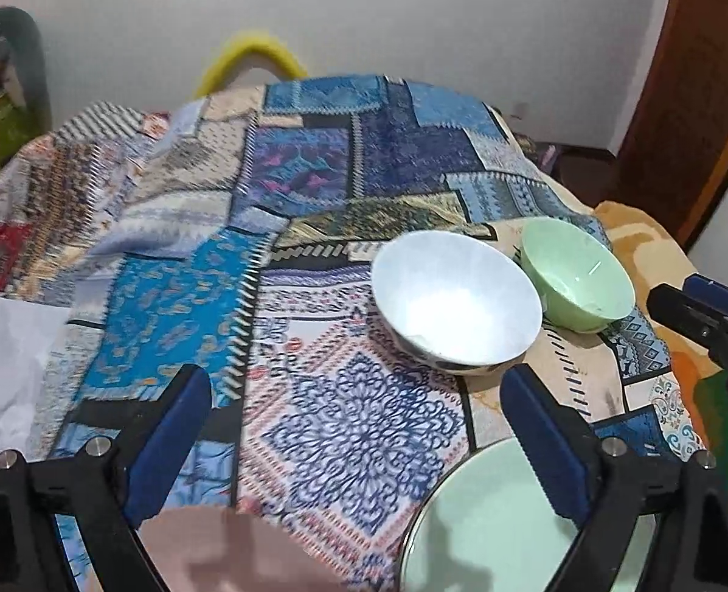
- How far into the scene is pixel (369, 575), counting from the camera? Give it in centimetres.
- 19.5 centimetres
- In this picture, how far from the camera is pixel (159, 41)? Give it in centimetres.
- 99.9 centimetres
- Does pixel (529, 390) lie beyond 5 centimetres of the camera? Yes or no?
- yes
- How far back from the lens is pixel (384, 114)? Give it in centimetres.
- 65.6 centimetres
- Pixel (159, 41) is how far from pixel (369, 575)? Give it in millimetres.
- 1580 millimetres
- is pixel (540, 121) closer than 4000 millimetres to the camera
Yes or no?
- yes
